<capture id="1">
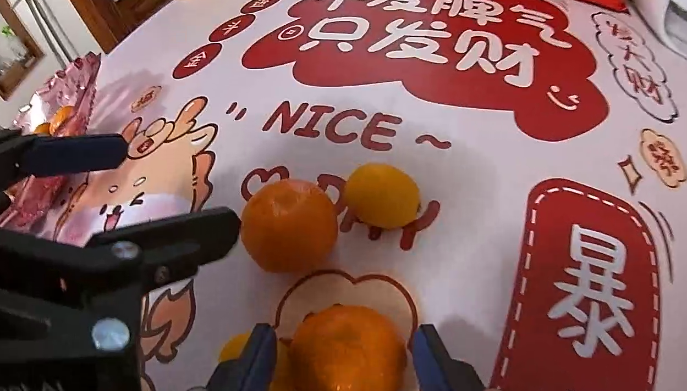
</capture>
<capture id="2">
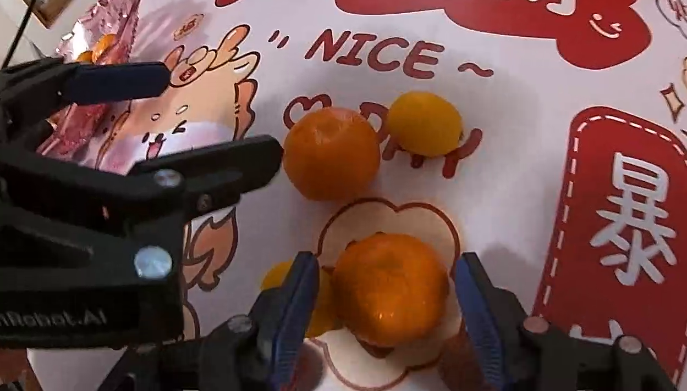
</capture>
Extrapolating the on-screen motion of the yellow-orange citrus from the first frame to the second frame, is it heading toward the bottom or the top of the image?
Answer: The top.
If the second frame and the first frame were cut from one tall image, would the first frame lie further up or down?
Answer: Up.
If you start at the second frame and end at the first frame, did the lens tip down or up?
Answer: Up.
